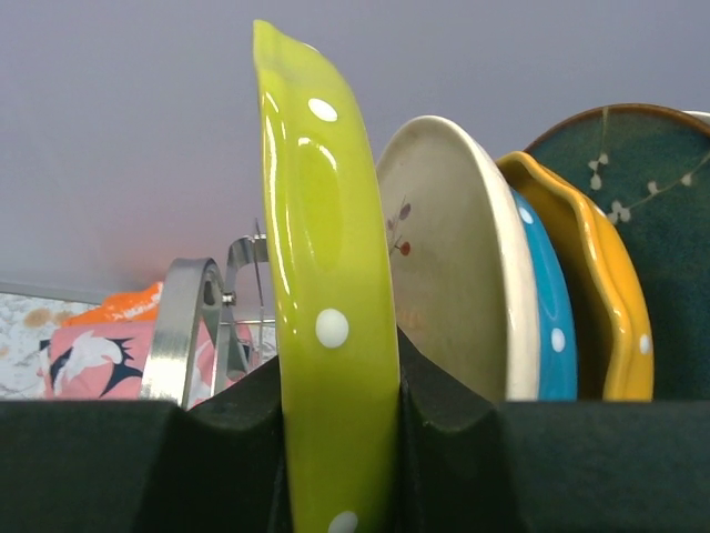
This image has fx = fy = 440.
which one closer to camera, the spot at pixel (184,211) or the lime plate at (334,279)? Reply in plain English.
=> Going with the lime plate at (334,279).
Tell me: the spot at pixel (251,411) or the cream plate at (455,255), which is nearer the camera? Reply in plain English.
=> The spot at pixel (251,411) is nearer the lens.
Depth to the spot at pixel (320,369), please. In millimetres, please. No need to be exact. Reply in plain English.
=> Looks like 81 mm.
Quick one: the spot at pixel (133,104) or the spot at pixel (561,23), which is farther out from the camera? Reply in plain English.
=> Probably the spot at pixel (133,104).
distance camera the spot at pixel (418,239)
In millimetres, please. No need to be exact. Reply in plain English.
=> That's 197 mm.
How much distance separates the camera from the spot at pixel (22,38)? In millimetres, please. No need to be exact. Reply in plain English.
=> Maybe 455 mm.
